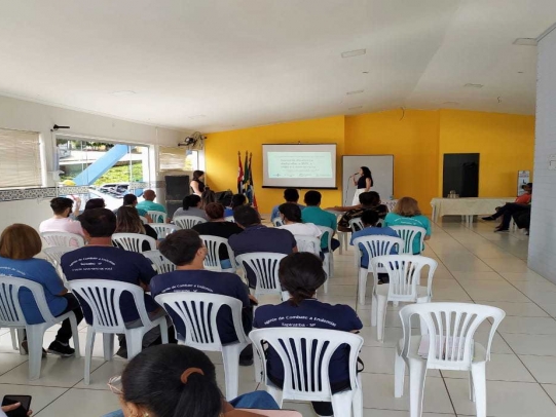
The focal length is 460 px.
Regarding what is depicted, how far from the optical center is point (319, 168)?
40.0 feet

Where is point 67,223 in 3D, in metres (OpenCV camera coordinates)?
(-2.20, 0.16, 4.72)

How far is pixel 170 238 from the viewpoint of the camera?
2.66 metres

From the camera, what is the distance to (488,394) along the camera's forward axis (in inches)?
110

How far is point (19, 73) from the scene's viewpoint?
485 cm

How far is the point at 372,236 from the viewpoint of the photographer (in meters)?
4.37

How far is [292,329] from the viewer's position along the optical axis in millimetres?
2019

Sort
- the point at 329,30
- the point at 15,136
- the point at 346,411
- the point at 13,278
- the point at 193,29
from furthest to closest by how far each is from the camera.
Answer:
the point at 15,136, the point at 329,30, the point at 193,29, the point at 13,278, the point at 346,411

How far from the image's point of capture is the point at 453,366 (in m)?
2.36

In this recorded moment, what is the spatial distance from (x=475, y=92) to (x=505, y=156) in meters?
2.84

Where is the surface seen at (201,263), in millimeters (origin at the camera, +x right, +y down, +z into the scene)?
(-464, 334, 2784)

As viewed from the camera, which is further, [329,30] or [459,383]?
[329,30]

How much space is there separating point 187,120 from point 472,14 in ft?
20.6

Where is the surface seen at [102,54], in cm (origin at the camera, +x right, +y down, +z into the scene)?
(-178, -155, 459)

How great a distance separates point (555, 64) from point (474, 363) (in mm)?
4578

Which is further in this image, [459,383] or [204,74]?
[204,74]

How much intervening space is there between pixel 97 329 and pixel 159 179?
7865mm

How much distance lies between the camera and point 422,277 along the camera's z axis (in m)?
5.81

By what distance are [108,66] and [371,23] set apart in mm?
2910

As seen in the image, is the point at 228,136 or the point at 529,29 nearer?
the point at 529,29

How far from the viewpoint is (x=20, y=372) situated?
3034mm

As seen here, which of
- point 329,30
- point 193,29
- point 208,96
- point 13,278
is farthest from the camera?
point 208,96

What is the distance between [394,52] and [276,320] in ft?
17.9
